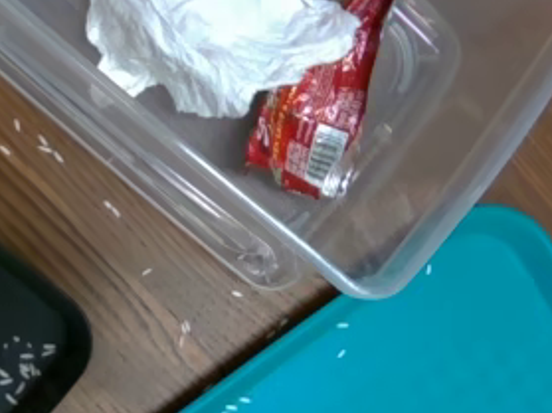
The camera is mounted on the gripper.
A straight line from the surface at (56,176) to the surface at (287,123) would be 4.8 in long.
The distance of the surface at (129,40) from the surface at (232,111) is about 2.4 in.
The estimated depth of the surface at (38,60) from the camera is 12.4 in.
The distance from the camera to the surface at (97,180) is 12.9 in.
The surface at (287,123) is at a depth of 13.4 in.
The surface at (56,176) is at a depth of 12.6 in.
